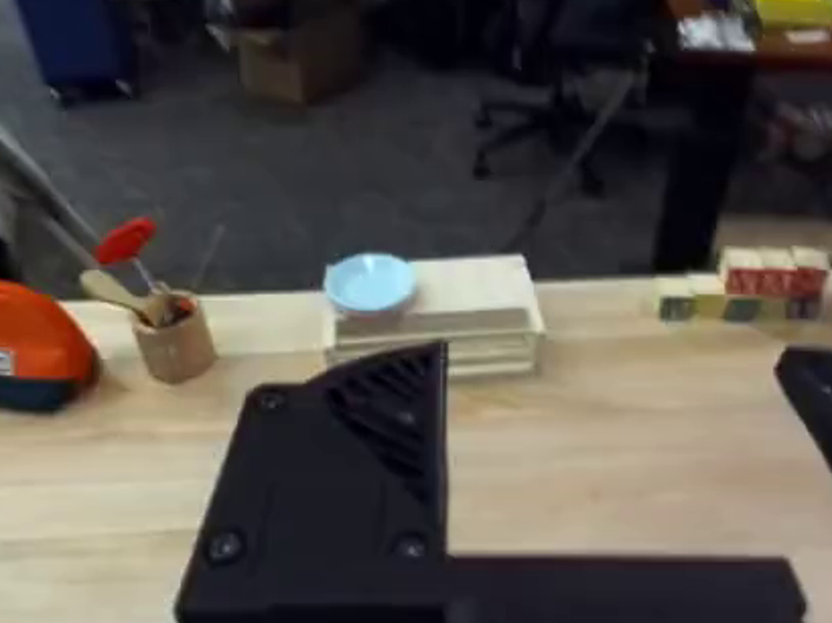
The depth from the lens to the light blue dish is 64.4 cm.
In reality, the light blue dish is 7.8 cm wide.
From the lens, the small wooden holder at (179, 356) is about 63.0 cm away.
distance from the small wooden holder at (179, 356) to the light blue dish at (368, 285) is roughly 17.1 cm
